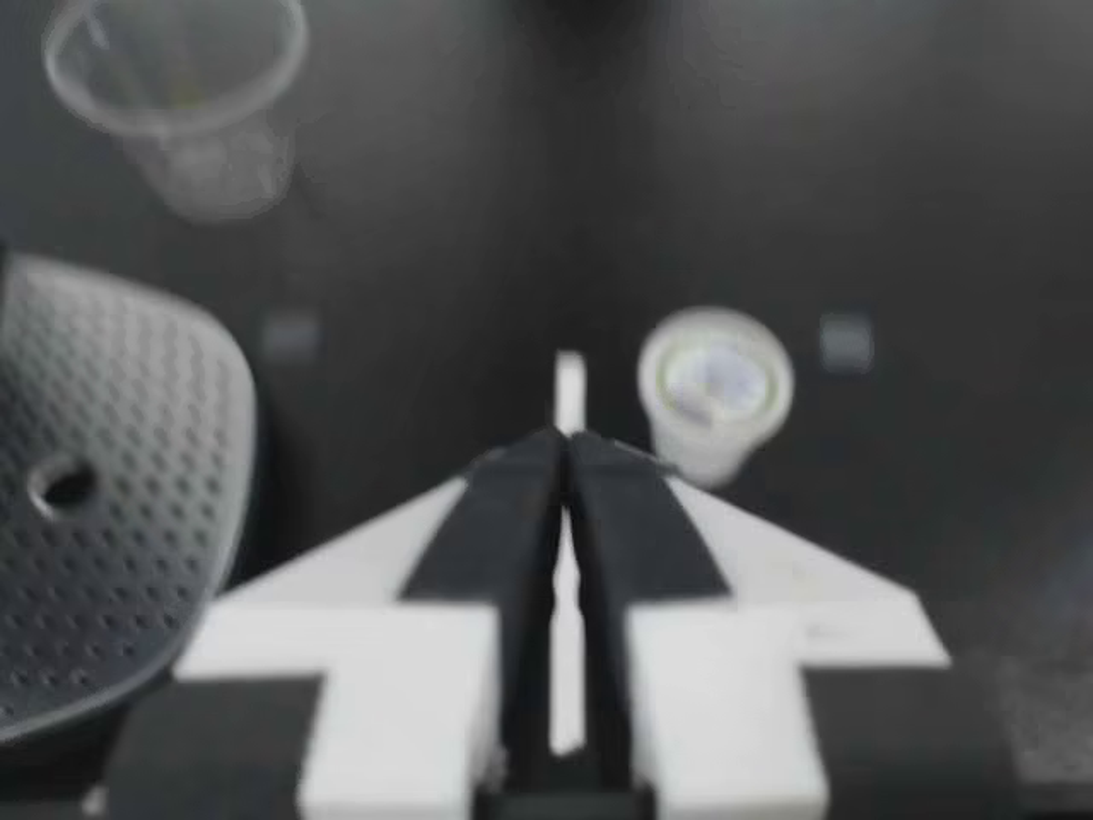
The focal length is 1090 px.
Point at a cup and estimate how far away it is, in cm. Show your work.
Position in the image: (714, 371)
Endpoints: (651, 333), (763, 441)
Size in the image = sqrt((763 - 651)^2 + (441 - 333)^2) = 156 px
Real size: about 5.3 cm
Depth = focal length * real size / size in the image = 1090 * 5.3 / 156 = 37.0 cm
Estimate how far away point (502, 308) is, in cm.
41.6
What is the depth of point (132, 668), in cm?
32.0
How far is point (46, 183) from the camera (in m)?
0.45
